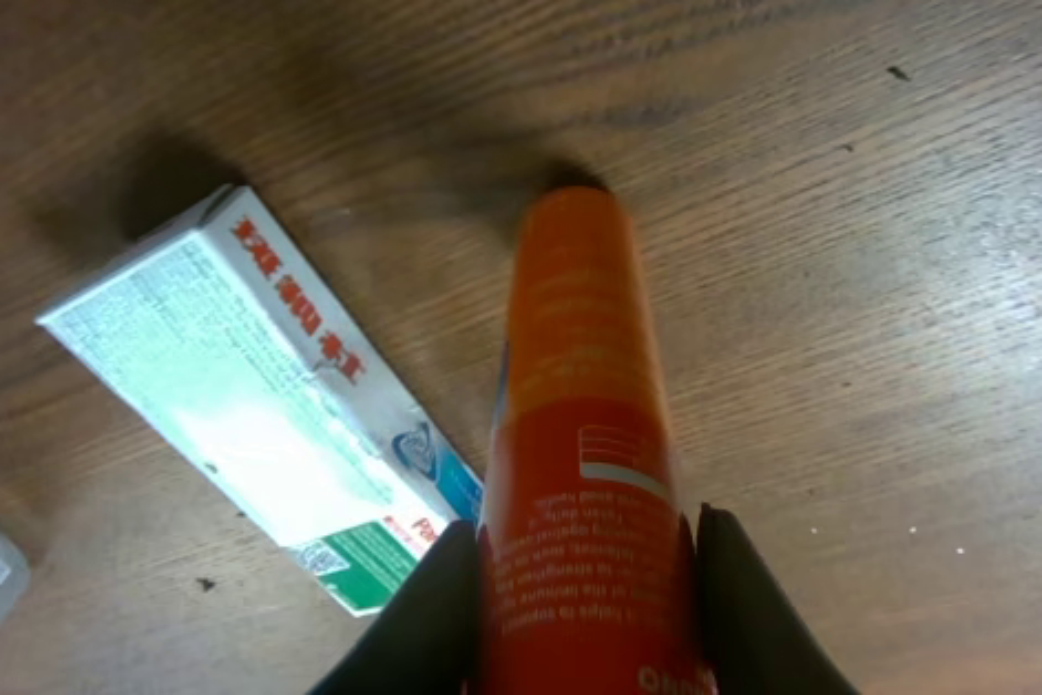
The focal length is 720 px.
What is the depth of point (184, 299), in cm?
15.5
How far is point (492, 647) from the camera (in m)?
0.073
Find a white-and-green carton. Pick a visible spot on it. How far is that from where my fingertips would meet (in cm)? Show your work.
Where the fingertips would meet: at (554, 557), depth ≈ 9.5 cm
White-and-green carton: at (211, 328), depth ≈ 15.8 cm
Ahead = object depth − fingertip depth = 15.8 − 9.5 = 6.3 cm
Right of the fingertips ≈ -7.6 cm
Down from the fingertips ≈ -2.7 cm
Total distance = √(ahead² + right² + down²) = √(6.3² + (-7.6)² + (-2.7)²) = 10.2 cm
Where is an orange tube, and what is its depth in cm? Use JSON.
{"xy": [585, 536], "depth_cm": 8.0}
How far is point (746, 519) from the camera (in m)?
0.216
